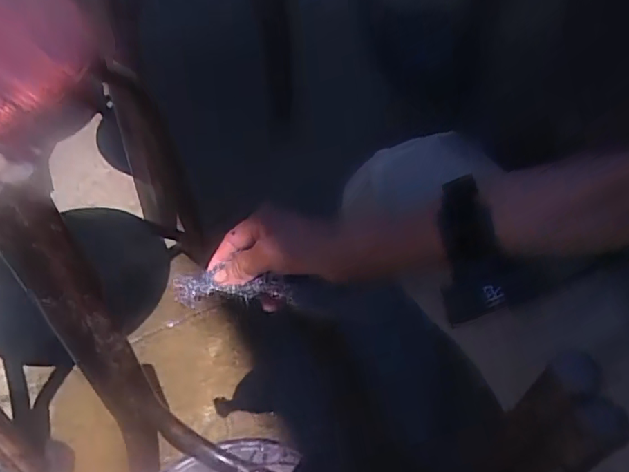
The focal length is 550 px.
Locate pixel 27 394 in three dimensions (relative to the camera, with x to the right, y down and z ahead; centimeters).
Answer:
(-42.5, 23.5, 81.7)

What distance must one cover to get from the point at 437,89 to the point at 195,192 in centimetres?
52.2

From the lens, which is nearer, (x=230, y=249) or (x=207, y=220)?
(x=230, y=249)

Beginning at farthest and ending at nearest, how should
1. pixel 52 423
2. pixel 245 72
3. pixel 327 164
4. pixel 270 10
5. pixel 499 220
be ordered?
pixel 327 164
pixel 52 423
pixel 245 72
pixel 270 10
pixel 499 220

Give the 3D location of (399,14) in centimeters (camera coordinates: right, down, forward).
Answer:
(13.6, -35.4, 87.9)

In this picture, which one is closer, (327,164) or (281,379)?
(281,379)

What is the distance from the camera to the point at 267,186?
40.00 inches

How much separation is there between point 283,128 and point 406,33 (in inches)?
12.10

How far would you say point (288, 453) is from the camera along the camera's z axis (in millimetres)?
710

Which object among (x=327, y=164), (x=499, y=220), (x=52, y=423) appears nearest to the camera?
(x=499, y=220)

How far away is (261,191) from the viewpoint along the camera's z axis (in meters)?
1.013

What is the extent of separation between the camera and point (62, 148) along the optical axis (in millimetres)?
1166

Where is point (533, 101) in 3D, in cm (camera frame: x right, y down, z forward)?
(27.6, -17.0, 69.1)

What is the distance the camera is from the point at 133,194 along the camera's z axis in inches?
43.11

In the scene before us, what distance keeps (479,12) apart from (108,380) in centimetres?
94.6

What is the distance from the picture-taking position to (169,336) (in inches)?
34.10

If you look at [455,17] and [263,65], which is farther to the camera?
[455,17]

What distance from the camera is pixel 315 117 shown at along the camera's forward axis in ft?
2.649

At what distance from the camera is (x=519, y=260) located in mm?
394

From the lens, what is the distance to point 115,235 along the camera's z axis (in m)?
0.921

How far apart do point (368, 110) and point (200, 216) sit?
0.404 m

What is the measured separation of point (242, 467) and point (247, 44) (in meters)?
0.493

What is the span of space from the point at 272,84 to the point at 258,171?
0.305 m
